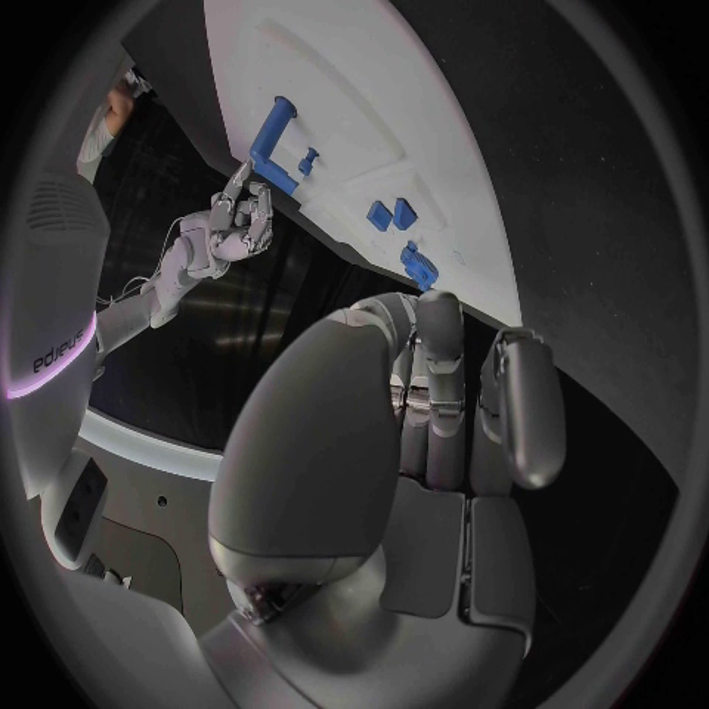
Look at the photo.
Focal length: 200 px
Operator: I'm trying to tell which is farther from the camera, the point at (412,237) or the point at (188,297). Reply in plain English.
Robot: From the camera's viewpoint, the farther of the point at (412,237) and the point at (188,297) is the point at (188,297).
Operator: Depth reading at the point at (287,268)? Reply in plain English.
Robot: From where the picture was taken, the point at (287,268) is about 42.0 inches away.
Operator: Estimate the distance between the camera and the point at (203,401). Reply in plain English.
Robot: Along the camera's viewing axis, the point at (203,401) is 43.8 inches out.
